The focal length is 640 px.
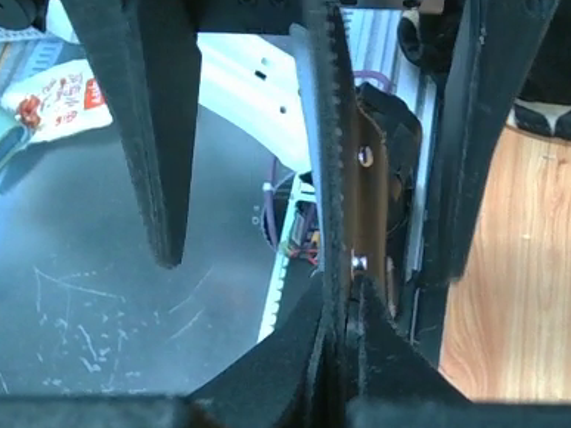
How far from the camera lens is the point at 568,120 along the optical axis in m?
0.531

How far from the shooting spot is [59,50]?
79.9 cm

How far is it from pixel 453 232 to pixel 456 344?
0.365 m

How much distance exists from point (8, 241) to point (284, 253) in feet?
0.982

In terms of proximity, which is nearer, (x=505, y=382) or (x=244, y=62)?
(x=244, y=62)

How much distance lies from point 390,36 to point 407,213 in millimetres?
227

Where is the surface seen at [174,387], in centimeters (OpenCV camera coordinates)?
(-9.1, 14.7, 55.7)

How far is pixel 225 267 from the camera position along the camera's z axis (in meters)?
0.596

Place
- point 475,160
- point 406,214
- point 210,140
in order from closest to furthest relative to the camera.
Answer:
point 475,160 → point 406,214 → point 210,140

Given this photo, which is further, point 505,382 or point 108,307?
point 108,307

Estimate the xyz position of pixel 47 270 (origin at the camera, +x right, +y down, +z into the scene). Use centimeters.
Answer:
(-22.8, 5.5, 65.6)

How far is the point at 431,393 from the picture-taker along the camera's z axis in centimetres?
8.1

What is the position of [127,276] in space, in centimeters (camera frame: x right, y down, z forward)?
(-14.6, 5.9, 62.5)

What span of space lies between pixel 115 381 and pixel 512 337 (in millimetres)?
342

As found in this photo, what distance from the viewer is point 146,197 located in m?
0.167

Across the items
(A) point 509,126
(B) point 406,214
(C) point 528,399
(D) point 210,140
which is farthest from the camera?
(D) point 210,140

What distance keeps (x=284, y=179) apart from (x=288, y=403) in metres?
0.547

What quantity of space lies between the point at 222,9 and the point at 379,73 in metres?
0.475

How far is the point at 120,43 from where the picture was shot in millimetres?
149

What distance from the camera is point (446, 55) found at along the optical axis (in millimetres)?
591

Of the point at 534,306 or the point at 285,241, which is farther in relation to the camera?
the point at 285,241

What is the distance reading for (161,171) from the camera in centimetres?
16.4

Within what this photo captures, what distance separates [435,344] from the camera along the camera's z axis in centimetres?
50.4
